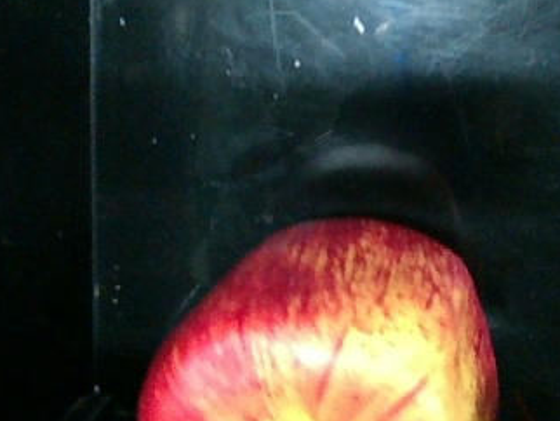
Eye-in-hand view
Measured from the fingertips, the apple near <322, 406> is 5.4cm away.
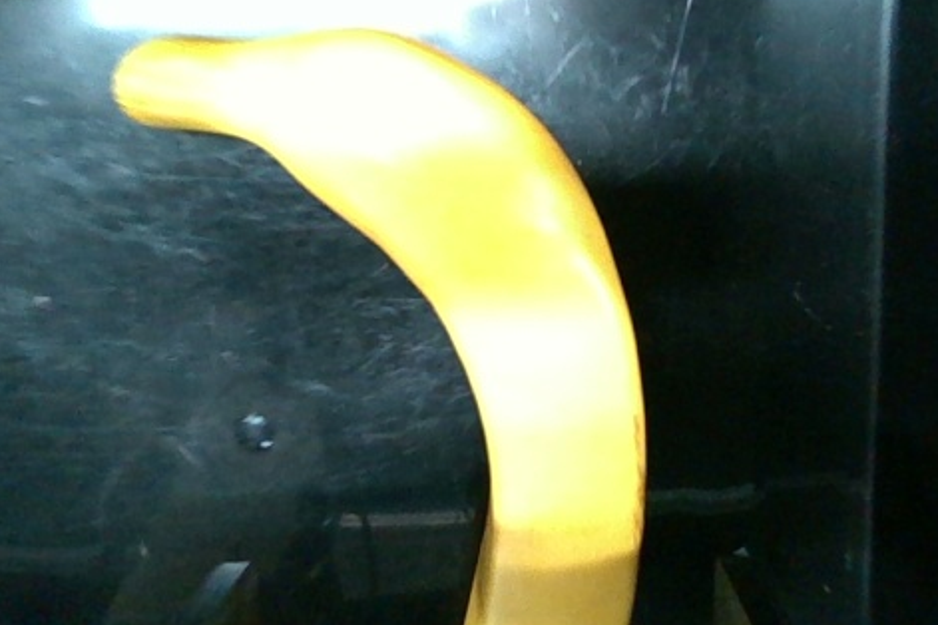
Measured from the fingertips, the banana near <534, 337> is 5.8cm away.
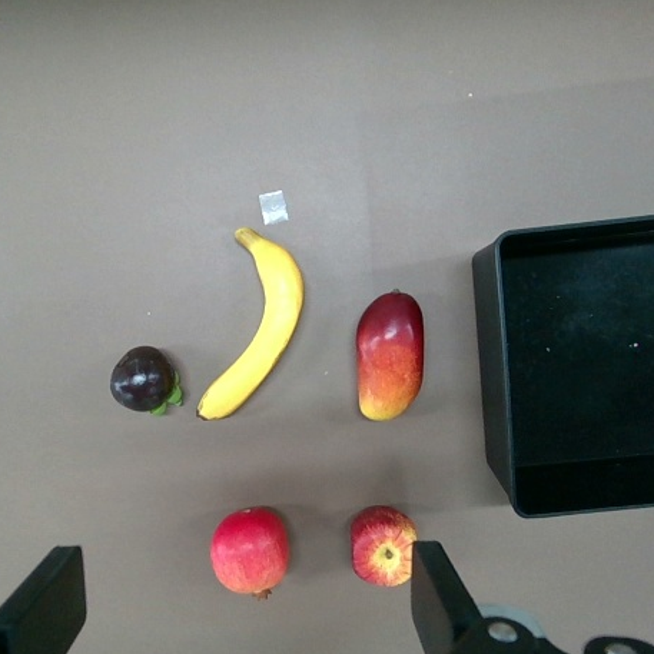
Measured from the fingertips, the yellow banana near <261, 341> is 37.2cm away.
